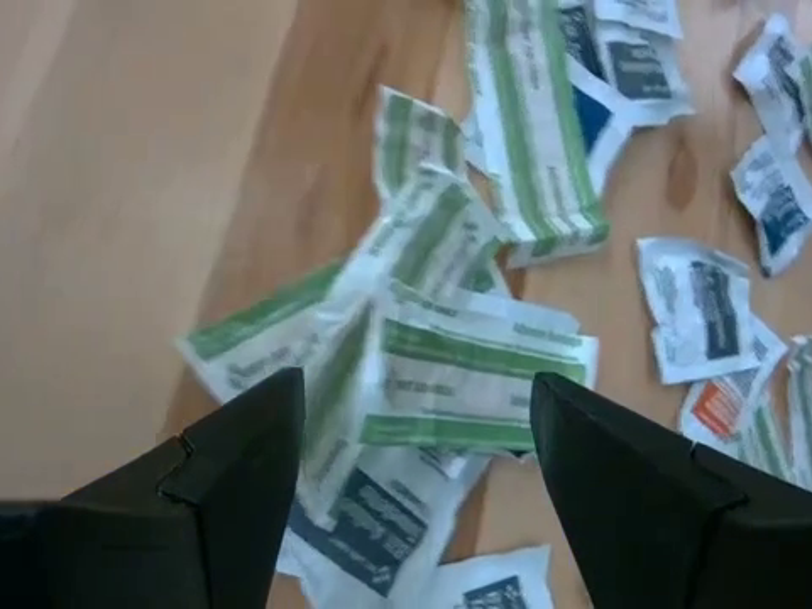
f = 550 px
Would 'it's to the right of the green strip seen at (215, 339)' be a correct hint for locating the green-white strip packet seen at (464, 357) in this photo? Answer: Yes.
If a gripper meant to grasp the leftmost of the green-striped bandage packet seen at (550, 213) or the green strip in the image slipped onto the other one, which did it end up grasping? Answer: The green-striped bandage packet.
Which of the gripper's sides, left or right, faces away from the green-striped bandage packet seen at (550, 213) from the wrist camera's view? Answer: Left.
